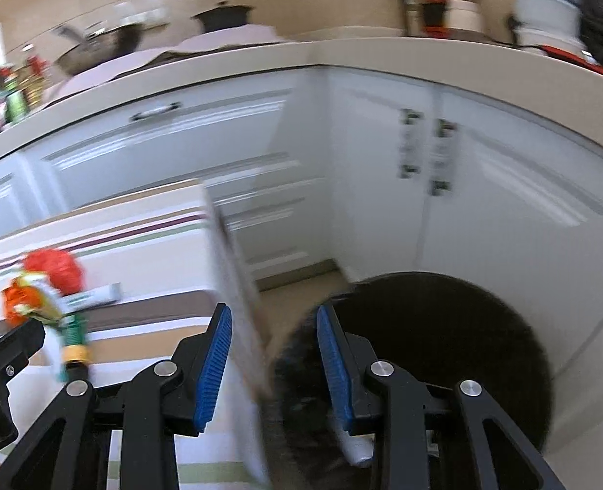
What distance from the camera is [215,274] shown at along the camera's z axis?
26.7 cm

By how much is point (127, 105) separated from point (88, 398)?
694mm

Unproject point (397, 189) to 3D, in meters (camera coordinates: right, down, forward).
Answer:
(0.184, -0.104, 0.546)

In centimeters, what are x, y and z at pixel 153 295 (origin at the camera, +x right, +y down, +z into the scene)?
(-12.1, 4.2, 22.4)

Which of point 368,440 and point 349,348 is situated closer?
point 349,348

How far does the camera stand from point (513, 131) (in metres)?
0.26

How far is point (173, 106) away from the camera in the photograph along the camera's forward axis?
577 mm

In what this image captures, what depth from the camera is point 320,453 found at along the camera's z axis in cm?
26.2

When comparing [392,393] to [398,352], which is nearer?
[392,393]

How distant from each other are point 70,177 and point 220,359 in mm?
765

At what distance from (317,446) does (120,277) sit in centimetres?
26.6

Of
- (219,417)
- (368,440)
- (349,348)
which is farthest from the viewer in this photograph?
(368,440)

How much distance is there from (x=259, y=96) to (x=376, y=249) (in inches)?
18.17

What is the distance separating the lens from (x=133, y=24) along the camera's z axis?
603 mm

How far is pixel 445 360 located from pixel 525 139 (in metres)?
0.28

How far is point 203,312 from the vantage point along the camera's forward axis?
208 mm

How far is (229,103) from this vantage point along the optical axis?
0.64 metres

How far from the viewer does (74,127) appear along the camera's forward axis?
51.6cm

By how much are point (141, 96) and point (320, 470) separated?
29.05 inches

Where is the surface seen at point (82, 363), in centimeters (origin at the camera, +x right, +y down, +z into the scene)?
(-14.5, 8.2, 15.2)

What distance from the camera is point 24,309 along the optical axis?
165mm

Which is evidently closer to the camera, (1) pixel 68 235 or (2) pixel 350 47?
(1) pixel 68 235

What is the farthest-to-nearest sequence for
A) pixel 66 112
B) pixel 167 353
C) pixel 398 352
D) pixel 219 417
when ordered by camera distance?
pixel 66 112, pixel 398 352, pixel 167 353, pixel 219 417
